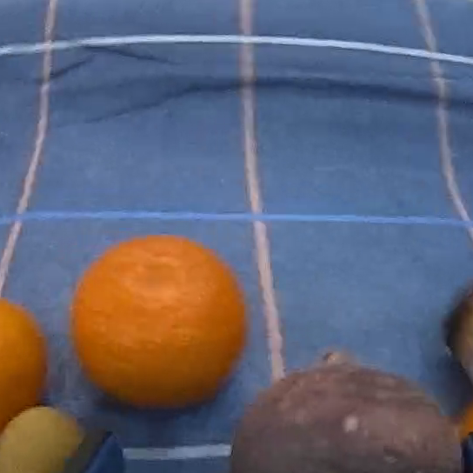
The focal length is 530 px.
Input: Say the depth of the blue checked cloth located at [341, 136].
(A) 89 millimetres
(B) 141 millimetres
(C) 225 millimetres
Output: C
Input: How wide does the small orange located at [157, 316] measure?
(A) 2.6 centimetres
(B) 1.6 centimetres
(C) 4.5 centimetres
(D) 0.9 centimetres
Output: C
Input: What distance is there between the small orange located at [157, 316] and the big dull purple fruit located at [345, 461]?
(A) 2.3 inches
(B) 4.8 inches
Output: A
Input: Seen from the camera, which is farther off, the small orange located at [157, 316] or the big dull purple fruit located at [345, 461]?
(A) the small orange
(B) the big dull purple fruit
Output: A
